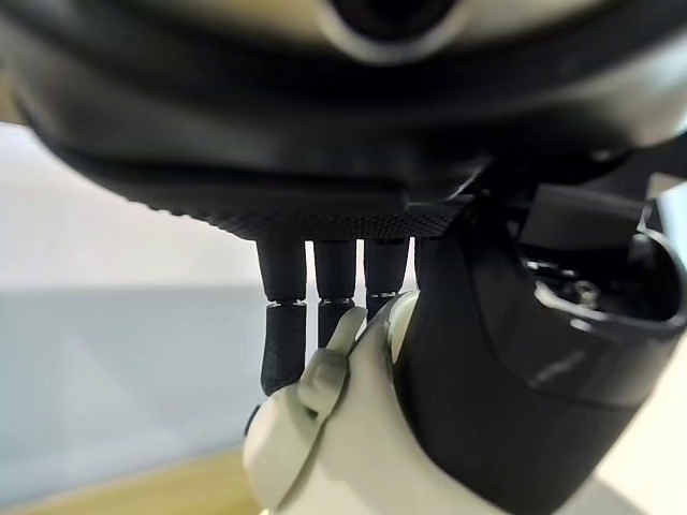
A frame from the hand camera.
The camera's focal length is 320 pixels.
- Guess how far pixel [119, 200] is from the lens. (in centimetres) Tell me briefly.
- In camera coordinates, pixel [119, 200] has a depth of 31.7 cm.
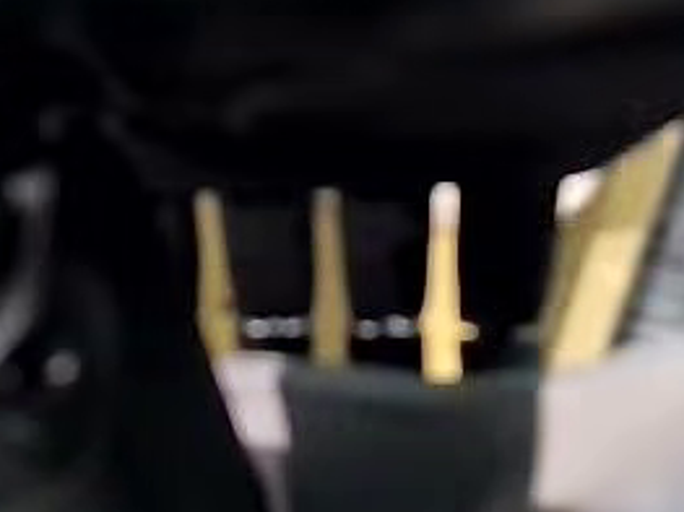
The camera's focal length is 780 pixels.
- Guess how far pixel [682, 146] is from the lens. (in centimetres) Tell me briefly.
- In camera coordinates, pixel [682, 146] has a depth of 63.6 cm.
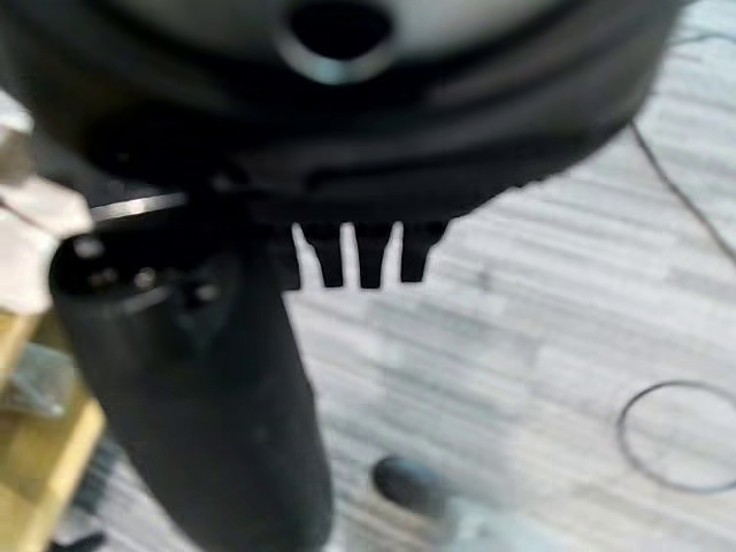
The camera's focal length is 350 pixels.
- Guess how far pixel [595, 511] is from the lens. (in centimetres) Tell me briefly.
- In camera coordinates, pixel [595, 511] has a depth of 47.7 cm.
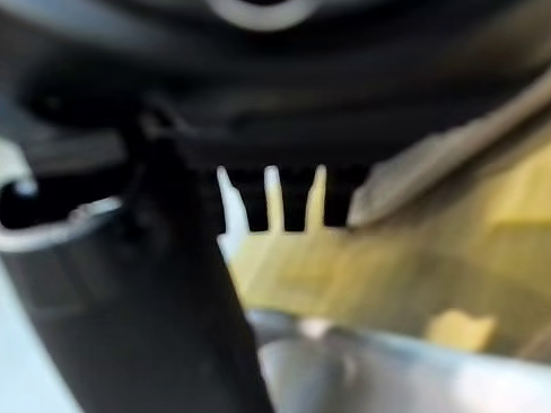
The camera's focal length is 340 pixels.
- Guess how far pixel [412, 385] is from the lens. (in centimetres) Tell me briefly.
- In camera coordinates, pixel [412, 385] has a depth of 9.9 cm.
